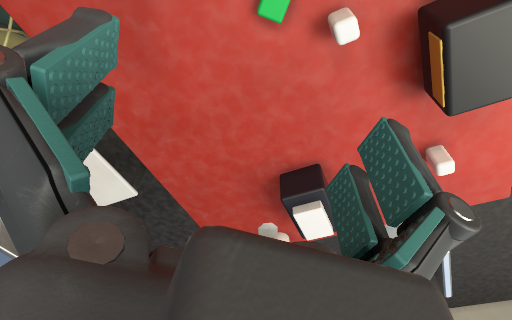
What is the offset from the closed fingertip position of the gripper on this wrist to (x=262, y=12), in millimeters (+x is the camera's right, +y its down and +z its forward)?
(20, -301, 503)

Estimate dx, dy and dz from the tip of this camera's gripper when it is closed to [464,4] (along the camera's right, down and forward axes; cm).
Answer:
(40.7, -28.1, 43.2)

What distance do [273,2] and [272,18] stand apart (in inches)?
1.25

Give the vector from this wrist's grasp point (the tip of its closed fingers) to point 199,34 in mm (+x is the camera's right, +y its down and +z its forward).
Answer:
(-129, -280, 566)

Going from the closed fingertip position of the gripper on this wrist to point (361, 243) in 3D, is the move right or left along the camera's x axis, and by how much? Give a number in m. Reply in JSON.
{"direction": "right", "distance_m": 0.049}

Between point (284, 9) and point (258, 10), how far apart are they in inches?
2.21

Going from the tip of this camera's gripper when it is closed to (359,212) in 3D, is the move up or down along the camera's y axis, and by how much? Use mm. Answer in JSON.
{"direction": "down", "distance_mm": 41}

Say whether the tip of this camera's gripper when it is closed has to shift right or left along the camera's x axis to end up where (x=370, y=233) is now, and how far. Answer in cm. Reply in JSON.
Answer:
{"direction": "right", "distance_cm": 5.2}

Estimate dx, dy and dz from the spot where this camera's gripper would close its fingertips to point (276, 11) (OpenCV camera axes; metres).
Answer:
(0.050, -0.302, 0.501)

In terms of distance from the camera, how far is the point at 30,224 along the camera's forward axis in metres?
0.05

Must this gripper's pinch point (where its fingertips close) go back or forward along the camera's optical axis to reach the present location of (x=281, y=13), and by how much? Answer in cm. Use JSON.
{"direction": "forward", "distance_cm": 50.3}

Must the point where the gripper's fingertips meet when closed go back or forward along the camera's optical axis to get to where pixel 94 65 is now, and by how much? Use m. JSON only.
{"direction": "back", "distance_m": 0.037}

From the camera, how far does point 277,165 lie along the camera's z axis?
959 millimetres

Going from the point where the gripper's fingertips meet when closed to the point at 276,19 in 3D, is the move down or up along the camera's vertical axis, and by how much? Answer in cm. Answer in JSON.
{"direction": "up", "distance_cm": 29.0}

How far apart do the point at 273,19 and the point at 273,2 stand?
0.111ft

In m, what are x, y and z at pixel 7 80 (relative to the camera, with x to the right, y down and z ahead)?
(-0.056, -0.018, 0.066)

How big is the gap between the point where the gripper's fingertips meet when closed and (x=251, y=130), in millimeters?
742

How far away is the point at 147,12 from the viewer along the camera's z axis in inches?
26.51

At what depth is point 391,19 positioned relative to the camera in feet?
2.19

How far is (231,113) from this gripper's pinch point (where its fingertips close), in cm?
71.6
